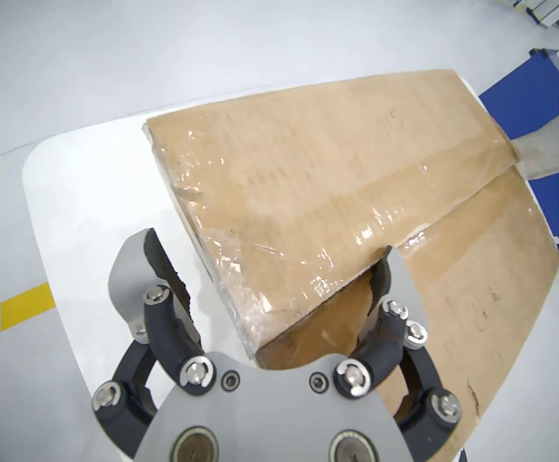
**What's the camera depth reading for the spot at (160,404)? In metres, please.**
0.197

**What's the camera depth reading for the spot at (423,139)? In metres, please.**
0.150

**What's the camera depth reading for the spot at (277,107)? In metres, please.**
0.124

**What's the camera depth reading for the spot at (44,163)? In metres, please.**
0.218

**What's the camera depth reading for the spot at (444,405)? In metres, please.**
0.060

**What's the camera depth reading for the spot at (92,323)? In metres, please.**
0.199

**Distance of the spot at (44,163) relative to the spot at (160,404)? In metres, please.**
0.290

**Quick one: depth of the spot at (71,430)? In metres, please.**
0.173

